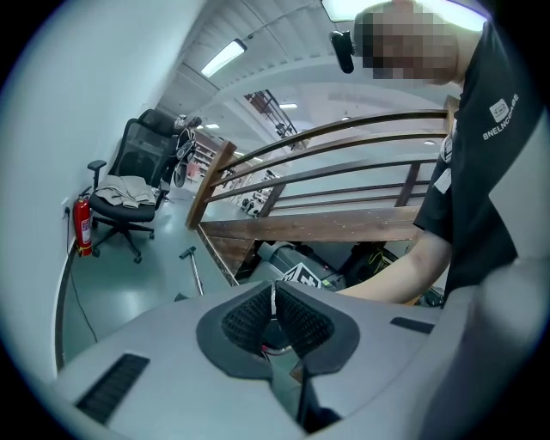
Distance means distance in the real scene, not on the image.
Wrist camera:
Measure the spot at (175, 236) to the spot at (334, 137), straight line. Tell me briefly. Answer: Roughly 3.82m.
Next, the distance between the spot at (339, 265) and the spot at (341, 115). Answer in a sentence. Answer: It comes to 5.49m.
Say how far the spot at (223, 238) is from the spot at (303, 153). Tell me briefly. Answer: About 1.23m.
How far from the camera would you say the spot at (223, 238) is? Tell me briefly. Answer: Somewhere near 1.45m.
Guess how far the spot at (334, 137) is from the lens. Tell me briefly. Answer: Looks like 2.77m.
The spot at (341, 115) vs the spot at (303, 153): is the first one farther from the camera? Return a boolean. Answer: true
depth check: the spot at (175, 236) vs the spot at (240, 204), which is farther
Answer in a sentence. Answer: The spot at (240, 204) lies farther out.
Could you estimate how far the spot at (339, 265) is from the camera? Tell me briefly. Answer: About 1.37m.
